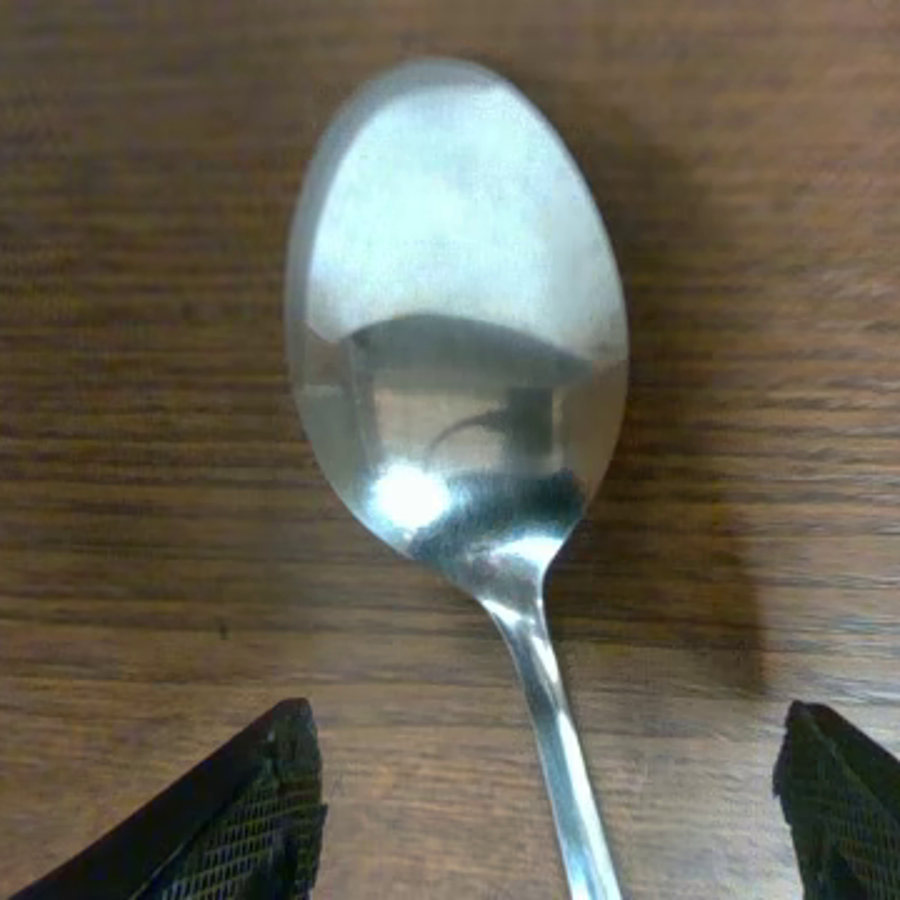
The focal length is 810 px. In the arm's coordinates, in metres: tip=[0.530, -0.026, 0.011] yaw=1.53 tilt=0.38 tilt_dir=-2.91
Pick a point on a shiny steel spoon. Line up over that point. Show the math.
Shiny steel spoon: pixel (466, 326)
Going straight down, the gripper lands at: (555, 699)
Error right in the picture ~ -0.010 m
Error up in the picture ~ 0.049 m
Picture right, in the arm's axes = (cos(yaw), sin(yaw)) = (cos(1.53), sin(1.53)) = (0.041, 0.999)
Picture up, in the arm's axes = (-sin(yaw), cos(yaw)) = (-0.999, 0.041)
Move = error right * picture right + error up * picture up = -0.010 * (0.041, 0.999) + 0.049 * (-0.999, 0.041) = (-0.049, -0.008) m
New position = tip + move = (0.530, -0.026) + (-0.049, -0.008) = (0.481, -0.034) m
Distance to move = sqrt((-0.049)**2 + (-0.008)**2) = 0.050 m
Lined up before the move (within 0.02 m)? 0.050 >= 0.02, so no
